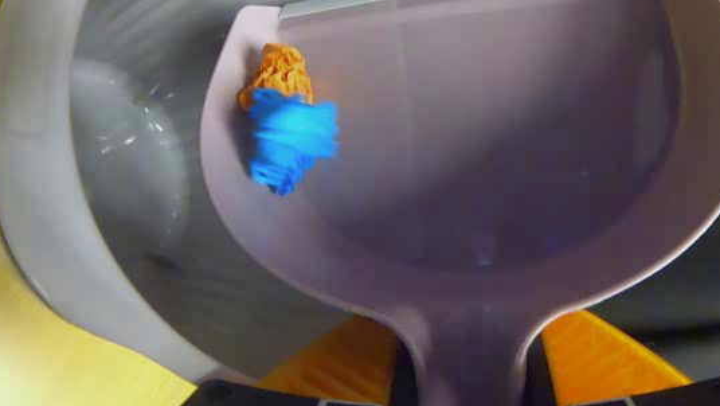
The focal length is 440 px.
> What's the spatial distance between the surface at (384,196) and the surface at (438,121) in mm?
41
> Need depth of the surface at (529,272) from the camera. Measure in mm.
145
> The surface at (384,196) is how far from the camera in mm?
176
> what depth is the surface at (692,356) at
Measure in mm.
399
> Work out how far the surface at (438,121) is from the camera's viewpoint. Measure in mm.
166
